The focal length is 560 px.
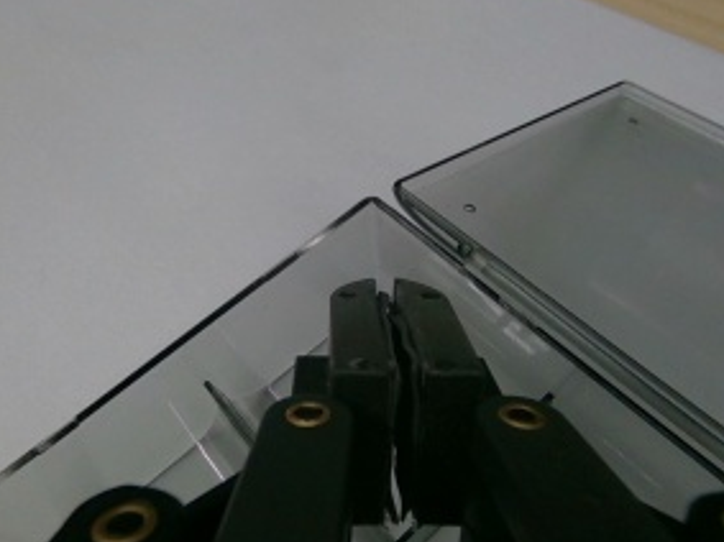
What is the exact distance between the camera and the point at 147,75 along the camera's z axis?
0.257 metres

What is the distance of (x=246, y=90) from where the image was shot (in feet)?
0.794

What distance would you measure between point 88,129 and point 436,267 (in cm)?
18.3

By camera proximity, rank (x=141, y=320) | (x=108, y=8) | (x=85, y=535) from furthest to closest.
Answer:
1. (x=108, y=8)
2. (x=141, y=320)
3. (x=85, y=535)

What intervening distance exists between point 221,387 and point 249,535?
0.097m

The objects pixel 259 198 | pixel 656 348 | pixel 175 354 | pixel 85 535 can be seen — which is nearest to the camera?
pixel 85 535

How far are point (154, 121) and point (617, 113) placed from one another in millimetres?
186

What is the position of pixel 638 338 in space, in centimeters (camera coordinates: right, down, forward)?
(7.9, 2.0, 16.4)

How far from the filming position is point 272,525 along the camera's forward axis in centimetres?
5.1

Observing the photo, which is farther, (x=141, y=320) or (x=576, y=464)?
(x=141, y=320)

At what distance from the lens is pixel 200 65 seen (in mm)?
256

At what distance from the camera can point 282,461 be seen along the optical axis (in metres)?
0.060

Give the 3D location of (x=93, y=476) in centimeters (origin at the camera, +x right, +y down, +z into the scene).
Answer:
(-6.6, 5.0, 13.0)

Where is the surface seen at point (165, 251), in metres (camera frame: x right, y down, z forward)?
(-0.072, -0.007, 0.198)

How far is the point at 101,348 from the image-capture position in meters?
0.179

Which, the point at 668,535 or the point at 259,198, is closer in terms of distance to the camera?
the point at 668,535

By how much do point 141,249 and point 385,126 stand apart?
10.4cm

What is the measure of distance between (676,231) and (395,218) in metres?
0.098

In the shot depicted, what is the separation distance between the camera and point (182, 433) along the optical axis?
0.148 meters

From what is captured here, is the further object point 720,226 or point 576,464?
point 720,226

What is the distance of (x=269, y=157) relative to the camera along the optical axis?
0.714 ft

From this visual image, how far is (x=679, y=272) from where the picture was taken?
173 mm

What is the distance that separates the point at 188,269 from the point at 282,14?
0.487 ft
